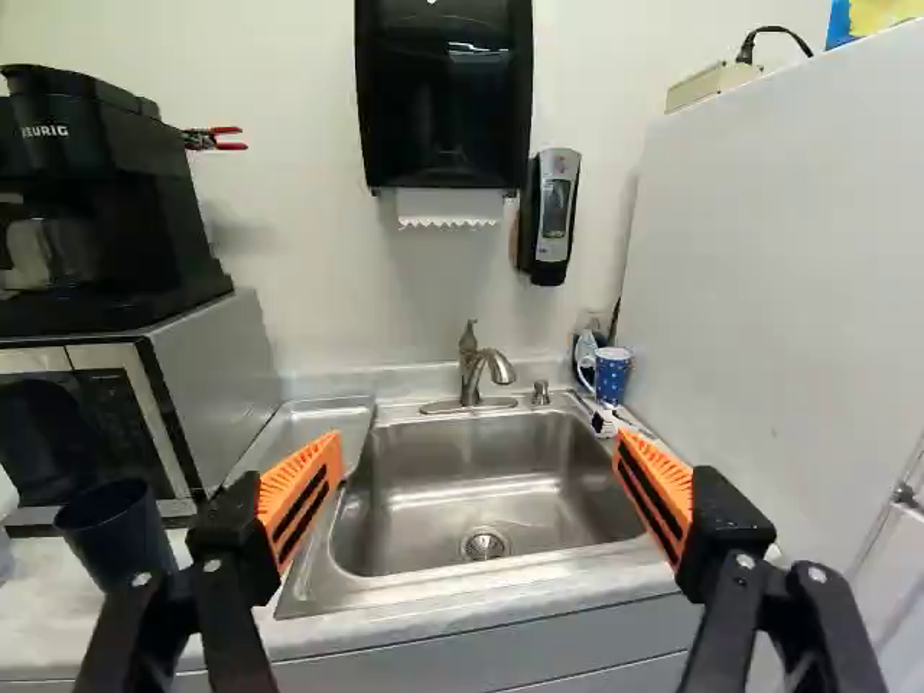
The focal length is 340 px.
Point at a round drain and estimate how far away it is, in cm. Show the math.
Position in the image: (482, 545)
Opposite edges: (462, 544), (507, 544)
Apparent span = 507 − 462 = 45 px
Real span ≈ 10.1 cm
Distance = focal length × real span ÷ apparent span = 340 × 10.1 ÷ 45 = 76.3 cm
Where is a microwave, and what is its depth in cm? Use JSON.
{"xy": [162, 403], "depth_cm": 48.0}
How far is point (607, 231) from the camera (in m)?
0.904
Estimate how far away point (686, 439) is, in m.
0.713
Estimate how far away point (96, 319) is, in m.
0.461
